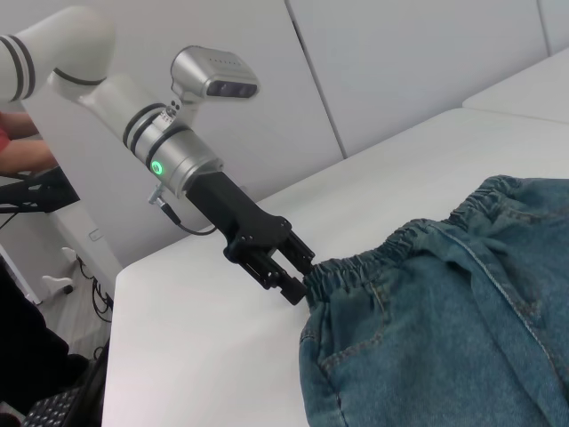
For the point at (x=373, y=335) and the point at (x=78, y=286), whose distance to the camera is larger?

point at (x=78, y=286)

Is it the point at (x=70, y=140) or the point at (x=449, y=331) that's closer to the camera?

point at (x=449, y=331)

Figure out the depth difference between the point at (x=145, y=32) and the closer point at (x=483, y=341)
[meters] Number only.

0.387

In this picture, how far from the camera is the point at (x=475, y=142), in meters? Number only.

0.715

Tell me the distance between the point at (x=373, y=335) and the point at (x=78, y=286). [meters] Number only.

2.858

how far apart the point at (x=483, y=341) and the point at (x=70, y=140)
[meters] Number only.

0.648

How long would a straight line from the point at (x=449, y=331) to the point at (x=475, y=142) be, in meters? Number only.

0.391

